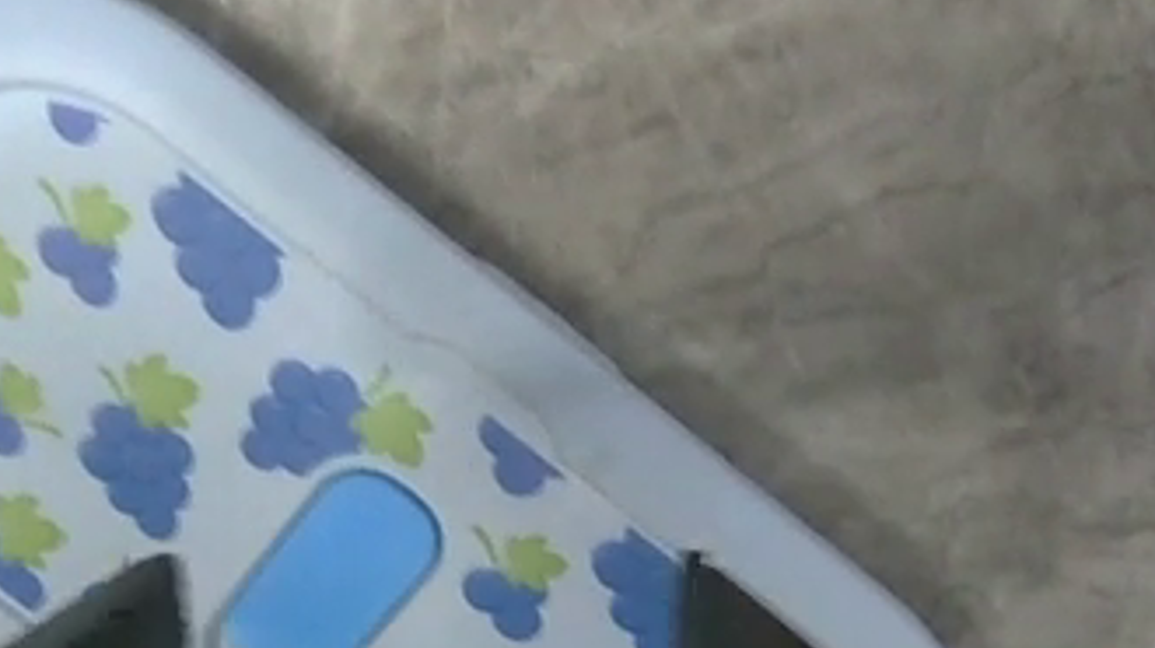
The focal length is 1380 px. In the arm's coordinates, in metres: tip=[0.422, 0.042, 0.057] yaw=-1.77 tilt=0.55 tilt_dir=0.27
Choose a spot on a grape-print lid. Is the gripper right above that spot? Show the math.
Grape-print lid: pixel (89, 320)
Where the gripper would land: (504, 459)
Error right in the image ≈ -0.058 m
Error up in the image ≈ 0.015 m
Image right, in the arm's axes = (cos(yaw), sin(yaw)) = (cos(-1.77), sin(-1.77)) = (-0.198, -0.980)
Image up, in the arm's axes = (-sin(yaw), cos(yaw)) = (0.980, -0.198)
Move = error right × image right + error up × image up = -0.058 × (-0.198, -0.980) + 0.015 × (0.980, -0.198) = (0.026, 0.054) m
New position = tip + move = (0.422, 0.042) + (0.026, 0.054) = (0.448, 0.096) m
Distance to move = √(0.026² + 0.054²) = 0.060 m
Lined up (within 0.02 m)? 0.060 ≥ 0.02, so no
